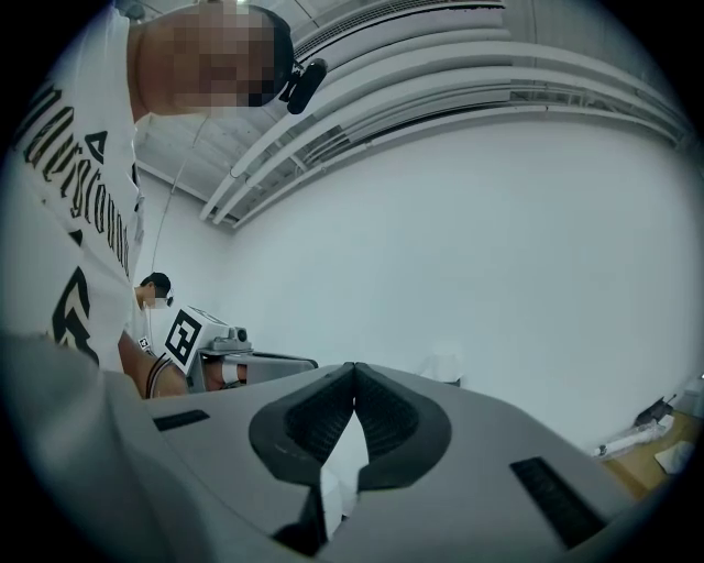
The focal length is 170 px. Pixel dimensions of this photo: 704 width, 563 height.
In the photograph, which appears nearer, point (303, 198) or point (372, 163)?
point (372, 163)

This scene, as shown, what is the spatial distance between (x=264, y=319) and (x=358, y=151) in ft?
4.54

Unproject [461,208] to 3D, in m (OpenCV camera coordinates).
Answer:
(0.503, -0.335, 0.662)

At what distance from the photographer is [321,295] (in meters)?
0.91

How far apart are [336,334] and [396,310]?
326 mm

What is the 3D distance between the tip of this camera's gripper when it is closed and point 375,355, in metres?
0.65

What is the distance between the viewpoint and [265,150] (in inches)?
47.47

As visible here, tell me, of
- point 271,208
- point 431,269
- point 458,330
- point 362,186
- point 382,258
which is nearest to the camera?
point 458,330

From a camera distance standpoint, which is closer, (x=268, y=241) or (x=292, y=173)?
(x=268, y=241)

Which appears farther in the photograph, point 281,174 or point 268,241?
point 281,174

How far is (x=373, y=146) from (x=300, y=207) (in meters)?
0.74

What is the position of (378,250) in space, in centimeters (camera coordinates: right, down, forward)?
(12.5, -14.8, 81.2)

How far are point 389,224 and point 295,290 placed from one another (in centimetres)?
69.1

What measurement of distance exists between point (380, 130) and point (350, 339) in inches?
54.63

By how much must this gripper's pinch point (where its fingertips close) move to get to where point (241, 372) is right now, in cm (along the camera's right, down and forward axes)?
(-11.3, 4.6, 3.8)

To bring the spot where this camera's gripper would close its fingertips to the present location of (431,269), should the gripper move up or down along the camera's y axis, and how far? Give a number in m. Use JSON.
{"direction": "up", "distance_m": 0.096}

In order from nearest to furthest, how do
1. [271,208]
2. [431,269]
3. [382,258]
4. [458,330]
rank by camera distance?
[458,330] < [431,269] < [382,258] < [271,208]

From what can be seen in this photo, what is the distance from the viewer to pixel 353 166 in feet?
3.57

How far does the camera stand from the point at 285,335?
969mm

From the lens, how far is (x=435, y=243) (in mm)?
688

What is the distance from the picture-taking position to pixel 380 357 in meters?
0.67

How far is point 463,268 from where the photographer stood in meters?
0.61

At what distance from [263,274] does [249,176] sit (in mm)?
923

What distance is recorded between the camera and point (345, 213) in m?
0.99

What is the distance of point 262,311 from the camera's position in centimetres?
114.4

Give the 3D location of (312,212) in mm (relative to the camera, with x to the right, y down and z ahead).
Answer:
(-298, -493, 1149)

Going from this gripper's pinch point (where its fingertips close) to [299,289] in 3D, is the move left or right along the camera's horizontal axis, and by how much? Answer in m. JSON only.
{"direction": "left", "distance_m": 0.329}
